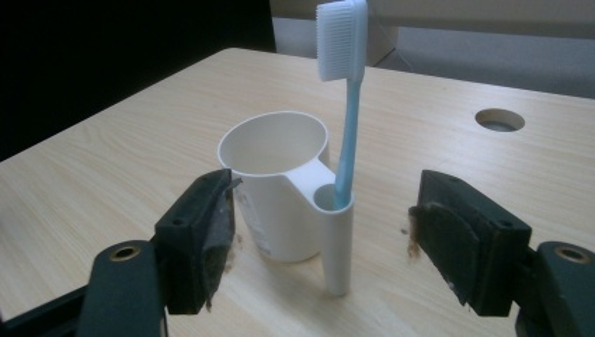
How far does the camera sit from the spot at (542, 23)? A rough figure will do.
117cm.

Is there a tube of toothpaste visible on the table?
No, there is no tube of toothpaste visible on the table.

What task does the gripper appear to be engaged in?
The gripper appears to be handling a toothbrush and a cup with an attached holder.

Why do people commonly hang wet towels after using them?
People hang wet towels so that they dry and do not develop an unpleasant smell.

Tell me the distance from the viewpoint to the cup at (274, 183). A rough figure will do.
18cm.

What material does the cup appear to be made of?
White plastic

